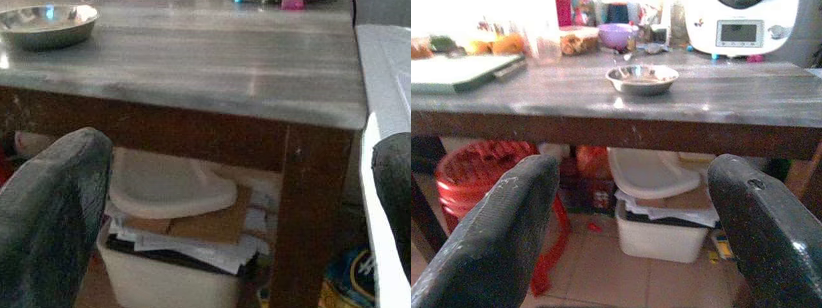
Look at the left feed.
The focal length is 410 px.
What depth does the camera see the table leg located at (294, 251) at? Around 458 mm.
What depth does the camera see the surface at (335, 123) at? Around 340 mm.
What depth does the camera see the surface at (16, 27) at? Around 519 mm.
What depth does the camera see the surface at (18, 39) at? Around 452 mm.
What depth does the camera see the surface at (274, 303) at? Around 519 mm.
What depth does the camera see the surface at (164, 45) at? Around 479 mm.
